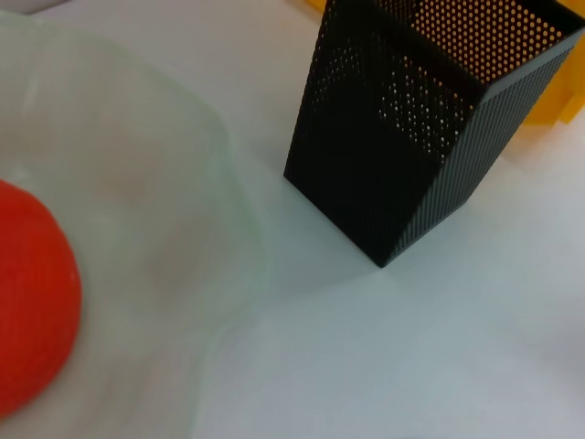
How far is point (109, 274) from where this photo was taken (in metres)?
0.23

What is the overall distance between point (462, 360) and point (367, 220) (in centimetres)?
7.3

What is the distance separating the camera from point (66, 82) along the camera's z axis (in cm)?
24.5

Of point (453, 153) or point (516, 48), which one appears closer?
point (453, 153)

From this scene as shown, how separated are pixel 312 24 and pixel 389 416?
0.26 meters

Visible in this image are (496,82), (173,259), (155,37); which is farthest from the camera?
(155,37)

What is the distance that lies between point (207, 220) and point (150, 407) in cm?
7.4

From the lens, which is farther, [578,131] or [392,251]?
[578,131]

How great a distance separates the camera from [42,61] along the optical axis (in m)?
0.24

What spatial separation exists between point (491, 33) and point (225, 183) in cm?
13.1

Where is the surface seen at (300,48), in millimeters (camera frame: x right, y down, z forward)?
(9, -109, 353)

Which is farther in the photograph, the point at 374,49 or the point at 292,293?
the point at 292,293

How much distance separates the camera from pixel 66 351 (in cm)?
19.9

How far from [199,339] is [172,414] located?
30 millimetres

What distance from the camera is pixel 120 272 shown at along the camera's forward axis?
0.24 m

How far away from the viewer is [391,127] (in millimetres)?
213

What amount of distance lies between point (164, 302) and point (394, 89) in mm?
123

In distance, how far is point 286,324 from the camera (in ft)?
0.78

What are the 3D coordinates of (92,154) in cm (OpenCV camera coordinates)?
(-8.7, -3.0, 25.2)

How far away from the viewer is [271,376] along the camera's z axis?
22.4 cm

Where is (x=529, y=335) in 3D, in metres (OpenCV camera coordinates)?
(0.111, 0.052, 0.256)

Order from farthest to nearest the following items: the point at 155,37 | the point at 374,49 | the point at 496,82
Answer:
the point at 155,37, the point at 374,49, the point at 496,82

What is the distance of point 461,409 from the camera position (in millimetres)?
229
